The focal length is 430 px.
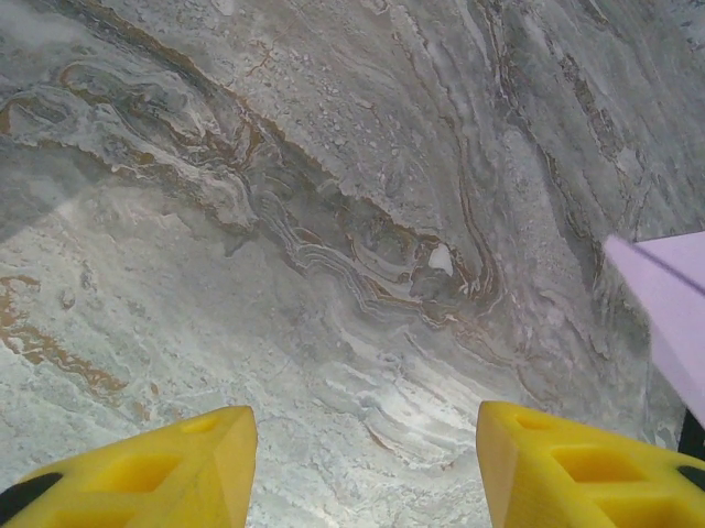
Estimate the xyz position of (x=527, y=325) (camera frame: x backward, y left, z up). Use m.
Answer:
(-0.319, -0.125, -0.045)

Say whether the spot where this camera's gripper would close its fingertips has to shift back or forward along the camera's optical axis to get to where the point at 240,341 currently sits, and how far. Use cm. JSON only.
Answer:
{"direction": "forward", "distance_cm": 10.2}

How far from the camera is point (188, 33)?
18.9cm

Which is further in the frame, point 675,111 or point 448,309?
point 675,111

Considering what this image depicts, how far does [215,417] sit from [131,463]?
0.016 m

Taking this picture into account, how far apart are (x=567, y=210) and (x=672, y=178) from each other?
0.784 ft

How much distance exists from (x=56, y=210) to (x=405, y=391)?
0.190 m

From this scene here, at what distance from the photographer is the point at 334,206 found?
0.228 m

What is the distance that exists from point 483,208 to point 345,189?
11.3 cm

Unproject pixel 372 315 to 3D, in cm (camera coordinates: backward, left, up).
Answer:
(-23.8, -0.8, -2.8)

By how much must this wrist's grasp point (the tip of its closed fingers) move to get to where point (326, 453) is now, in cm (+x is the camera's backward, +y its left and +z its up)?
(-12.4, 1.7, -6.0)

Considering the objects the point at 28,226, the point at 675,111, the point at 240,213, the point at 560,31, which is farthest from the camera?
the point at 675,111

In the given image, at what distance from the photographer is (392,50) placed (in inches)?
10.14

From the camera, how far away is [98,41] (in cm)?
16.8

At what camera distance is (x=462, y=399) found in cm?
27.5

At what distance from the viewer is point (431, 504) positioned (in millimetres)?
256

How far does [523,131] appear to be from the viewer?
1.083ft

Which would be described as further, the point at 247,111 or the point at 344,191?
the point at 344,191

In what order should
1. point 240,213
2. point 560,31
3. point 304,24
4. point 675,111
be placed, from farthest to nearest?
point 675,111 > point 560,31 > point 304,24 > point 240,213

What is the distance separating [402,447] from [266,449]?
8.4cm

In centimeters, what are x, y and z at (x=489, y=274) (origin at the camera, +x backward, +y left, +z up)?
(-29.7, -9.0, -0.7)

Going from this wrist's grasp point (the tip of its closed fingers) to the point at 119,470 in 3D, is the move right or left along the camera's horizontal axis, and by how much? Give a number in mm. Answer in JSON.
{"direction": "left", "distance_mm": 40}

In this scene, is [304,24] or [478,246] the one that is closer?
[304,24]

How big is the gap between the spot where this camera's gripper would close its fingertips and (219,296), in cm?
11.8

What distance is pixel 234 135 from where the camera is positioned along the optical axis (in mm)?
198

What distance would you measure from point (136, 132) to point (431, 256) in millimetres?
171

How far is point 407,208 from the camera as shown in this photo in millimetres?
257
